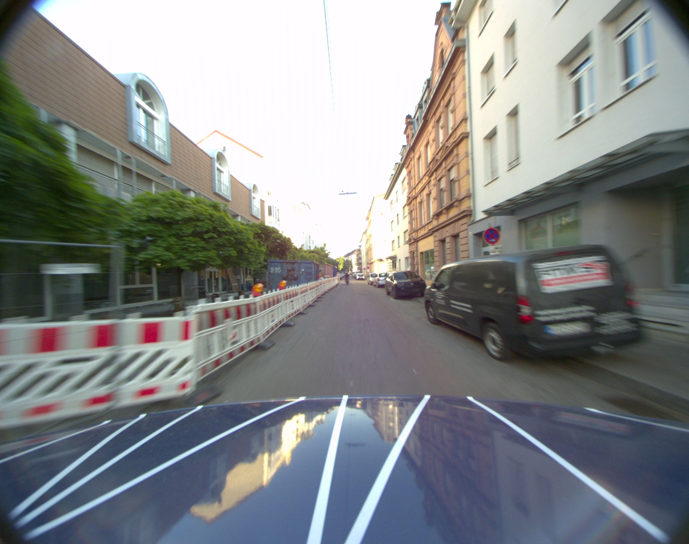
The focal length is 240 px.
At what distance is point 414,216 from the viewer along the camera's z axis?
21464 millimetres

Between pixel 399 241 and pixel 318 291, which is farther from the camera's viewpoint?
pixel 399 241

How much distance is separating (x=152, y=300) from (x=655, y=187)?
23.7 meters

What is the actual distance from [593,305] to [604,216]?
11.3 ft

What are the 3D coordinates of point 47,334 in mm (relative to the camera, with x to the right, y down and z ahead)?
(-9679, 1933, 7845)

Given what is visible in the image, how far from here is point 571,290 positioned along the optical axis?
10.8ft

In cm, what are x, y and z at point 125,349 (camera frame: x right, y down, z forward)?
(-242, 82, 265)

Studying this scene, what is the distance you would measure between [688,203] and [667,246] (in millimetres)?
870

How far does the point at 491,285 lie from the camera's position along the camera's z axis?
4097 mm

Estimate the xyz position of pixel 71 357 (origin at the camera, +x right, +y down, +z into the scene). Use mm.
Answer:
(-2765, 829, 2435)

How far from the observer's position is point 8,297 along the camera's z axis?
28.1 ft

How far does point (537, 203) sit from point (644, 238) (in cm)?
234

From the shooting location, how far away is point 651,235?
510cm

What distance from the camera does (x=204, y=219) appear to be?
8.00 meters

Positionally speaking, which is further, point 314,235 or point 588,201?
point 314,235

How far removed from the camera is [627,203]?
16.9 ft

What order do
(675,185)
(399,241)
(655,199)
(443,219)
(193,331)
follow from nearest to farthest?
1. (193,331)
2. (675,185)
3. (655,199)
4. (443,219)
5. (399,241)

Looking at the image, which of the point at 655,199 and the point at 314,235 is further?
the point at 314,235

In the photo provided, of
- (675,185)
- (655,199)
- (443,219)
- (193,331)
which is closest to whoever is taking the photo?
(193,331)

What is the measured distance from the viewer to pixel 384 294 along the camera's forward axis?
18601 mm

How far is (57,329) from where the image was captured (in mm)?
8471

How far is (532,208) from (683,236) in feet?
9.50

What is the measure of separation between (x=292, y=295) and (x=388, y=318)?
359 cm
